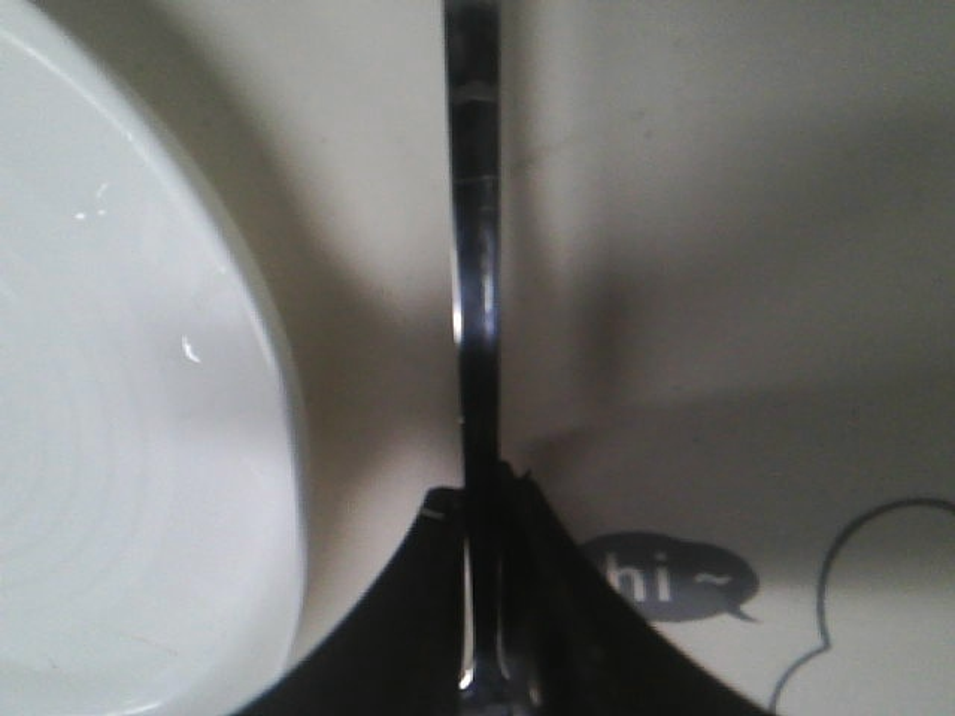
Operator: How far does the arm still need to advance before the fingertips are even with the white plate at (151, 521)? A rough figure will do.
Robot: approximately 1 inch
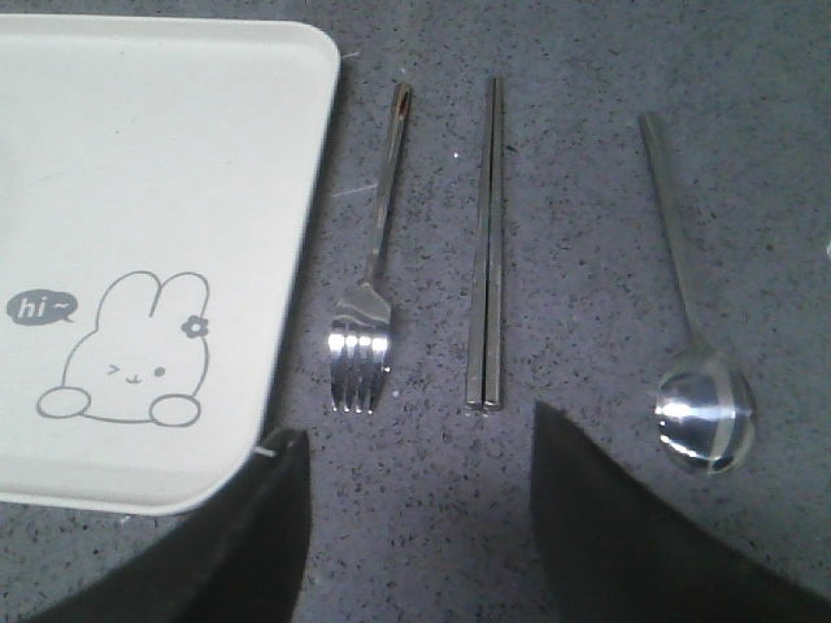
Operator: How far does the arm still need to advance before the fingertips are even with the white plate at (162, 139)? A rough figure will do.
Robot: approximately 9 inches
